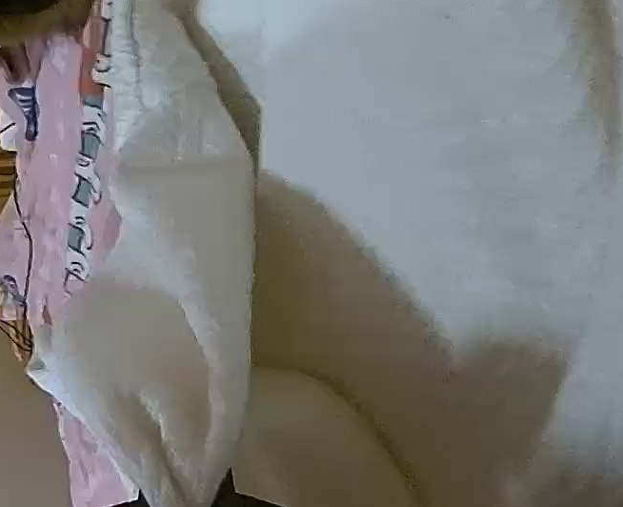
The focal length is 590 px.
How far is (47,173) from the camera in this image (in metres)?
0.70

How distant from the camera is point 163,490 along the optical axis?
0.318 ft

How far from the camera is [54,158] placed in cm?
63.9

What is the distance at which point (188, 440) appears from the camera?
0.10 metres

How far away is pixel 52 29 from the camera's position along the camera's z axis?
1.595 feet

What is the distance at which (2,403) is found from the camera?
159.1cm

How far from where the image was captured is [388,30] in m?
0.14

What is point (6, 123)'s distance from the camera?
3.106 ft
